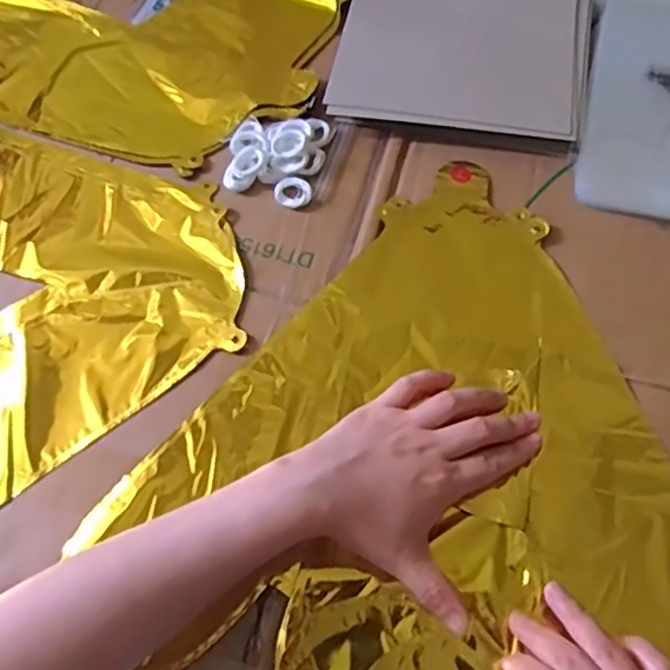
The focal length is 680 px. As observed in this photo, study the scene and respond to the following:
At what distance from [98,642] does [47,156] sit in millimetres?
370

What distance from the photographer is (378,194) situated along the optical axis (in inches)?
20.32

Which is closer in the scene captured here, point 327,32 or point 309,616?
point 309,616

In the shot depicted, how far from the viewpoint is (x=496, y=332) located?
0.456 meters

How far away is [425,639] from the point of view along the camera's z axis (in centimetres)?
38.7

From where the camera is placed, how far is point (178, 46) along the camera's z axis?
0.591m

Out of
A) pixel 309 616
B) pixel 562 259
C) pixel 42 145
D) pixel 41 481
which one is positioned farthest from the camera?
pixel 42 145

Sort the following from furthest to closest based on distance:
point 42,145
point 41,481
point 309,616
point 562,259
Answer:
point 42,145 > point 562,259 > point 41,481 > point 309,616

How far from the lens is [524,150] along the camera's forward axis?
51.9cm

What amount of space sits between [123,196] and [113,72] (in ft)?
0.439

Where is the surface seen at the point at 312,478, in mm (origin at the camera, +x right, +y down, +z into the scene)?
(-11, 77, 379)

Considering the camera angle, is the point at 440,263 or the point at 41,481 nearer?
the point at 41,481

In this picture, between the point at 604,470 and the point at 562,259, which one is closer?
the point at 604,470

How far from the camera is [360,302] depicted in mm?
473

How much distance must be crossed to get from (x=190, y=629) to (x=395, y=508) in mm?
134

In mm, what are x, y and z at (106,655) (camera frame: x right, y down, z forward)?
(-112, 157, 355)

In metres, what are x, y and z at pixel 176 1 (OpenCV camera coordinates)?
(-0.149, -0.315, 0.629)

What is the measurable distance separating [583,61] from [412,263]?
0.235 metres

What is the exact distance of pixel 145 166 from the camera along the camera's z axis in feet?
1.744

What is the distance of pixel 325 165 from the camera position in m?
0.524

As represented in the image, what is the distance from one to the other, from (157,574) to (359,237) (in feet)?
0.863

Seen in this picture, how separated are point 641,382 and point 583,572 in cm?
12.7

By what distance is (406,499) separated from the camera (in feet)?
1.270
